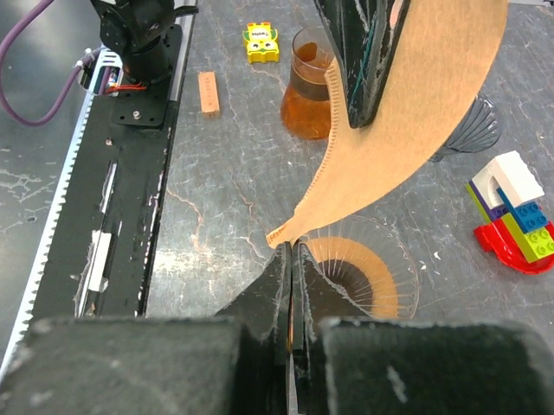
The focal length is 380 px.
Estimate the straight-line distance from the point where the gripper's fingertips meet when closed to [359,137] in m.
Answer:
0.055

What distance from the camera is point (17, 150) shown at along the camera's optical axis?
507mm

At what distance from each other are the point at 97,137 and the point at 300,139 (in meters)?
0.277

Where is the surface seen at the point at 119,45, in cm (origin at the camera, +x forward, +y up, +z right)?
(46.4, 19.8, -19.2)

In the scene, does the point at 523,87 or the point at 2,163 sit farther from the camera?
the point at 523,87

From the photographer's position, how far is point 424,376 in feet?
0.100

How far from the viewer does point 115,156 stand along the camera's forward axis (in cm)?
50.8

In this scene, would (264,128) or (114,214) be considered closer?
(114,214)

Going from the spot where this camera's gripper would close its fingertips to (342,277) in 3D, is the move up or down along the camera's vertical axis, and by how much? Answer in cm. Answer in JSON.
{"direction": "down", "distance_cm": 4.2}

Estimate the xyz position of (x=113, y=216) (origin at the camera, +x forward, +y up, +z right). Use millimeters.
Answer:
(474, -11, -201)

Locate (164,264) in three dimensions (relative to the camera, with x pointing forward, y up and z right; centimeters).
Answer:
(45.3, -6.8, -13.4)

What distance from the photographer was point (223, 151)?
0.520m

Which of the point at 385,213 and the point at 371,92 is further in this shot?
the point at 385,213

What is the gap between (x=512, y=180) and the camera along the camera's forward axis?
42.6cm

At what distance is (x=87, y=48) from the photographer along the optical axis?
0.580 m

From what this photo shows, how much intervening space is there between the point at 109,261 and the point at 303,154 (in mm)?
281

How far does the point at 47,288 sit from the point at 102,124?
226 mm

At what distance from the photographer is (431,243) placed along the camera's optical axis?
1.553 ft

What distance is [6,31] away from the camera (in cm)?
59.5

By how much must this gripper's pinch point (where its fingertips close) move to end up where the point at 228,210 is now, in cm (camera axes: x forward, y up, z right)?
(33.4, 1.3, -6.7)

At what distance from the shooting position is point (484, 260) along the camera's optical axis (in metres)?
0.466

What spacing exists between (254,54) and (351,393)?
0.605 metres

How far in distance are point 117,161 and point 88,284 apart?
16.4 centimetres

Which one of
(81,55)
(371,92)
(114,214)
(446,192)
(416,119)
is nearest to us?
(416,119)

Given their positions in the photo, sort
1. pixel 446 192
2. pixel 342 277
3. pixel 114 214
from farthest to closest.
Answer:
pixel 446 192
pixel 114 214
pixel 342 277

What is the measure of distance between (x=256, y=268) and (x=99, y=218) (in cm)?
20.4

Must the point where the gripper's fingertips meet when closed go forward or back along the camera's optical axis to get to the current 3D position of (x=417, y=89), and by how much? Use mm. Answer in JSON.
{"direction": "back", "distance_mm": 30}
